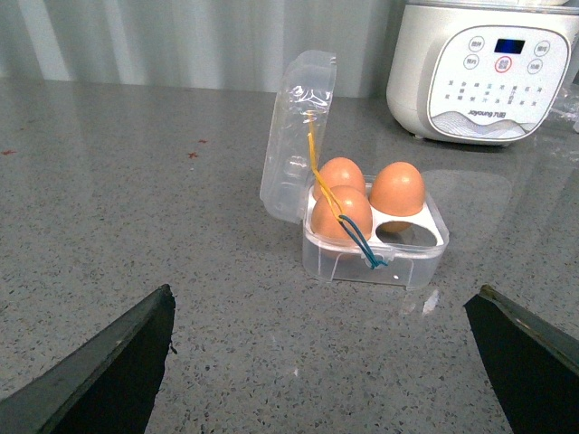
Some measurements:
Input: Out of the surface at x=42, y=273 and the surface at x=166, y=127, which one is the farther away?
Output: the surface at x=166, y=127
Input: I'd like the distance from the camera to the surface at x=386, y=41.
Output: roughly 672mm
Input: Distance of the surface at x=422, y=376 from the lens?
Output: roughly 194mm
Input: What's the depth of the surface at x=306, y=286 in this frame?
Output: roughly 250mm
